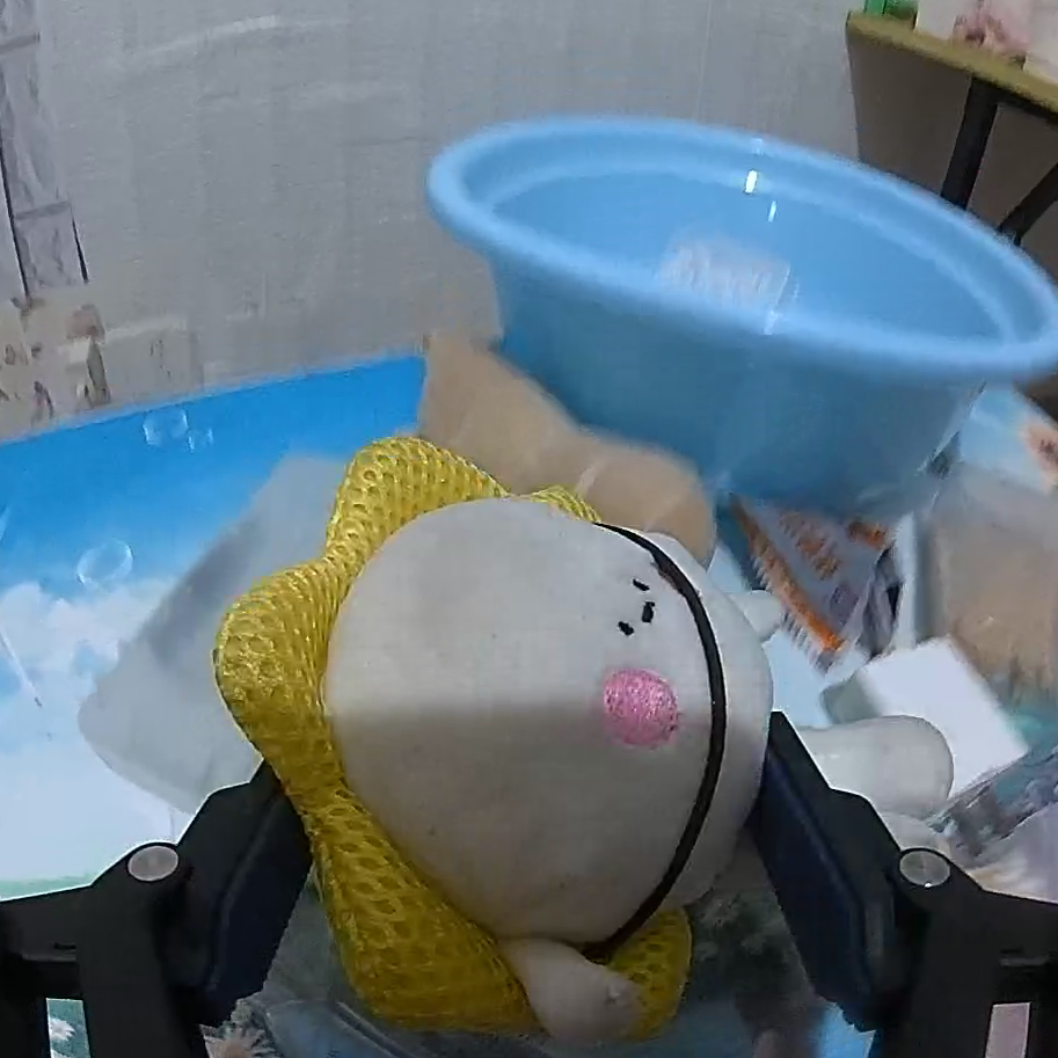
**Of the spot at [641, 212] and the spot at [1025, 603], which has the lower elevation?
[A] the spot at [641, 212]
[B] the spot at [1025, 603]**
B

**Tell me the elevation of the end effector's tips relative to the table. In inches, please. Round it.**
2 in

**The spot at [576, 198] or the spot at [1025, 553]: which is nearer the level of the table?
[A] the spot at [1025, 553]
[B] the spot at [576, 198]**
A

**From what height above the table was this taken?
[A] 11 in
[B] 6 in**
B

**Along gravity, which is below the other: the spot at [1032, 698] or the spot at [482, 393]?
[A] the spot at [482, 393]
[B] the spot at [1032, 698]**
B

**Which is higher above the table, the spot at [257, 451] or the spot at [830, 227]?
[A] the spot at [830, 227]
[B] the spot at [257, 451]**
A

